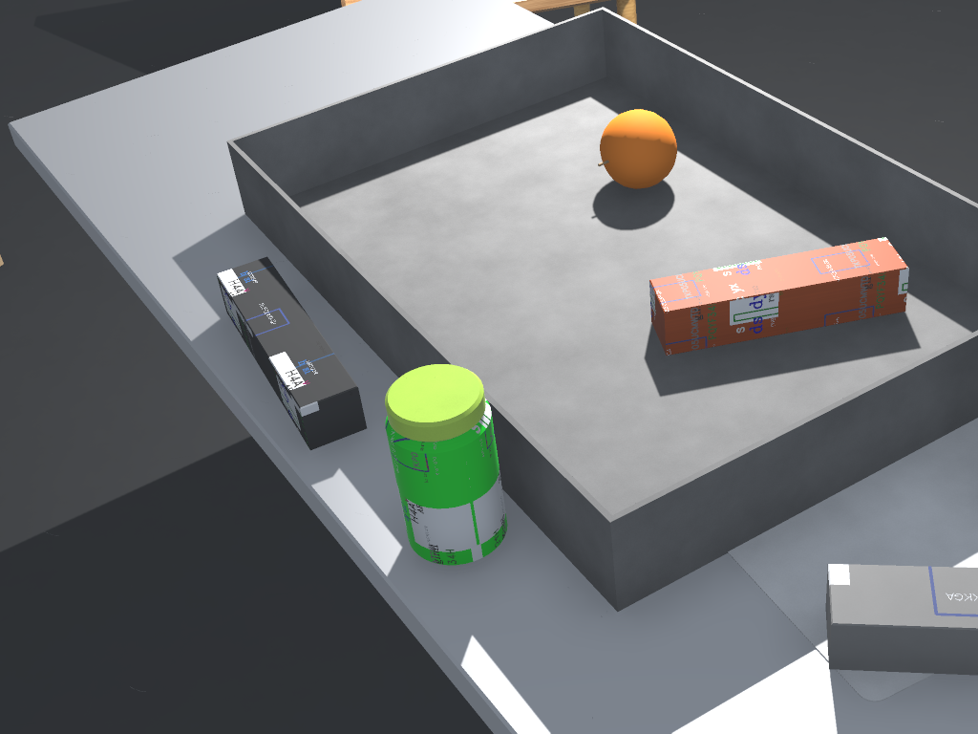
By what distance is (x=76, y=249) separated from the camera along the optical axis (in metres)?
2.48

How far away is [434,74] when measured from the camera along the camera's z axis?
130.1 cm

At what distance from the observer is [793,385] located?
98.9 centimetres

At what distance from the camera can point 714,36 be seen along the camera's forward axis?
9.435 ft

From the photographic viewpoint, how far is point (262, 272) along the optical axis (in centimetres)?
111.8

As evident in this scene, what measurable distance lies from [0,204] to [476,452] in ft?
6.78

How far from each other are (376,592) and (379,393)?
743mm

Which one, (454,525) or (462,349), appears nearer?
(454,525)

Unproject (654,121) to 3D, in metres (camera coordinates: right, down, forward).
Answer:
(0.141, -0.209, 1.188)

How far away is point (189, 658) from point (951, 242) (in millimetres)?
1048

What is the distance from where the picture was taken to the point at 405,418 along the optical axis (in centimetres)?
82.3

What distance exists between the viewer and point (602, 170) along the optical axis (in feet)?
4.13

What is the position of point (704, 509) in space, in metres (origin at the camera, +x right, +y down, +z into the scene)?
(0.129, 0.086, 0.838)

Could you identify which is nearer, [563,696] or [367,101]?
[563,696]

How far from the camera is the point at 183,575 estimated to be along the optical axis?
1796 mm

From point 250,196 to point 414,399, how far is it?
462mm

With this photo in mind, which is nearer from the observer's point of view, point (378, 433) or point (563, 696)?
point (563, 696)
